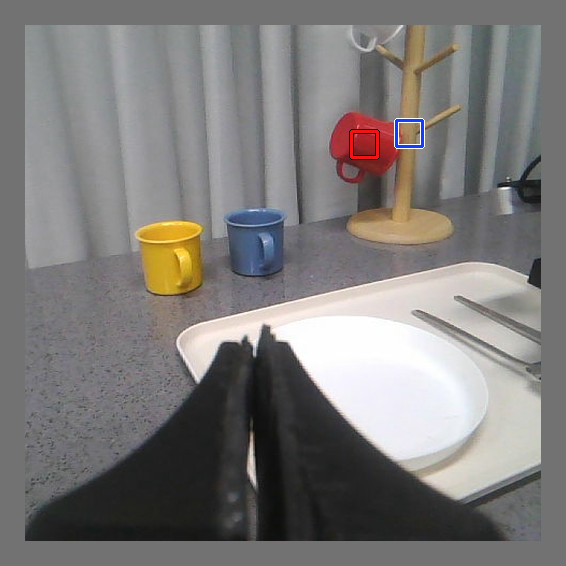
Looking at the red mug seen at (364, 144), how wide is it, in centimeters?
9.3 cm
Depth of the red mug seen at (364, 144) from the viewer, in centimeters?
69.0 cm
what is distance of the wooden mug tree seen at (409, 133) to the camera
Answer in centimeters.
73.5 cm
